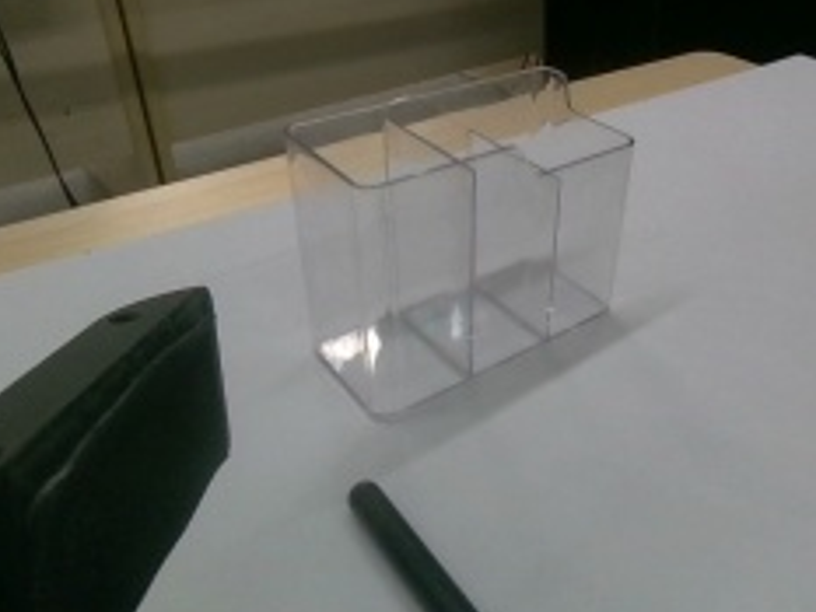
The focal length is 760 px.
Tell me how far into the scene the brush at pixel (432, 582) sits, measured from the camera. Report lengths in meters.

0.222

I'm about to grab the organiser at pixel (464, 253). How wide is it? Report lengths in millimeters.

135

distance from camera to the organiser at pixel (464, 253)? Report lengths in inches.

10.7

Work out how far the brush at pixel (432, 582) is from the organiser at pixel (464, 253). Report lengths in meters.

0.110

